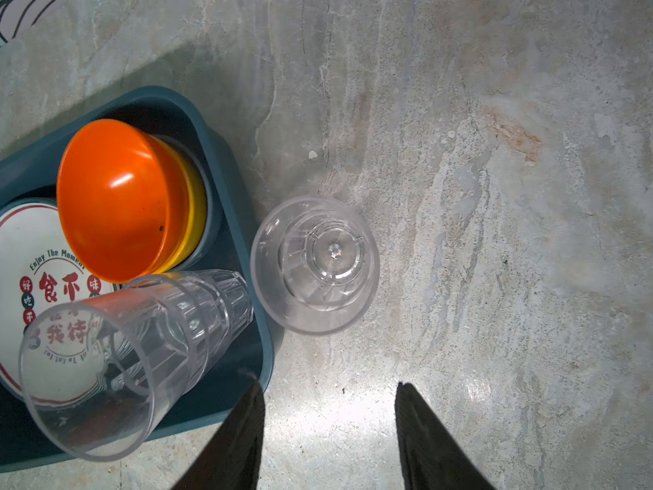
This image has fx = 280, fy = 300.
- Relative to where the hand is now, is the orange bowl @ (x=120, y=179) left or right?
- Left
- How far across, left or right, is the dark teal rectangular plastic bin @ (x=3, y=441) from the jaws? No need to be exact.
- Left 330 mm
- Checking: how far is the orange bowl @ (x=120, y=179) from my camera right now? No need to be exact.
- 223 mm
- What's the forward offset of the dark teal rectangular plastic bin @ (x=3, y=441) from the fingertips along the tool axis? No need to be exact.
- 107 mm
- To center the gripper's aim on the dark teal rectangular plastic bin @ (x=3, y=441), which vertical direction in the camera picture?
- Down
